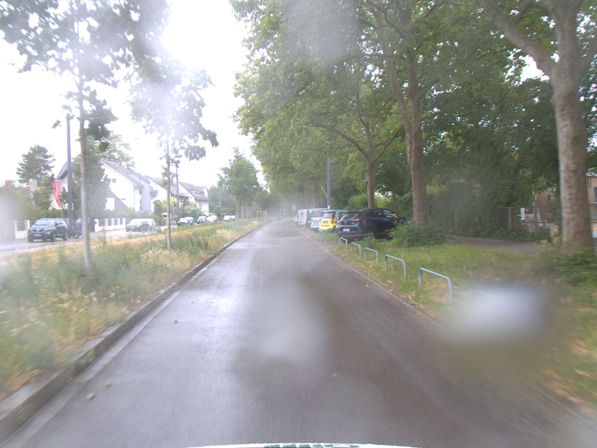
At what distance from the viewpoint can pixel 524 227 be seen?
2294cm

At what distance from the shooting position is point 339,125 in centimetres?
3703

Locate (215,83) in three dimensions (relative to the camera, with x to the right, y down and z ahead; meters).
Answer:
(-2.44, -3.95, 17.73)

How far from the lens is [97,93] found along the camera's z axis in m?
9.79

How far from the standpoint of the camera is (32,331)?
595 centimetres

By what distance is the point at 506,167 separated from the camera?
1077 inches

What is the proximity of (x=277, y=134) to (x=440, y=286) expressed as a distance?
2795cm

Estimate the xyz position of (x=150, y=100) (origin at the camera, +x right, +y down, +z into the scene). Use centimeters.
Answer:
(-402, -319, 1619)

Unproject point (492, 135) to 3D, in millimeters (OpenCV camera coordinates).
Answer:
(7820, -3412, 24530)

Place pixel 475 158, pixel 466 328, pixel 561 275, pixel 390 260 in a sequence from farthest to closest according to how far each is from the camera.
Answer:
pixel 475 158 → pixel 390 260 → pixel 561 275 → pixel 466 328

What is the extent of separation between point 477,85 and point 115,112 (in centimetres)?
2073

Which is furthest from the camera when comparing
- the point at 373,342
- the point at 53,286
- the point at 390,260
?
the point at 390,260

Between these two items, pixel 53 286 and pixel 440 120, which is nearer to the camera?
pixel 53 286

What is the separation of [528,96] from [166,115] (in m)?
11.9

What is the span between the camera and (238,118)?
36845mm

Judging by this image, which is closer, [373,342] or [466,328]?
[373,342]

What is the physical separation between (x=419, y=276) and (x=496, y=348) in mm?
5323

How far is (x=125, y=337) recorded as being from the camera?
7.57 meters

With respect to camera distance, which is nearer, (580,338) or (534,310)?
(580,338)

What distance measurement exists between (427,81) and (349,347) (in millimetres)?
17891

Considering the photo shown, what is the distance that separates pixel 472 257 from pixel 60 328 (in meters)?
11.3

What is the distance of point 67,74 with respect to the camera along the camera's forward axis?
939 cm

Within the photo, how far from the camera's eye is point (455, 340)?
7.24 m
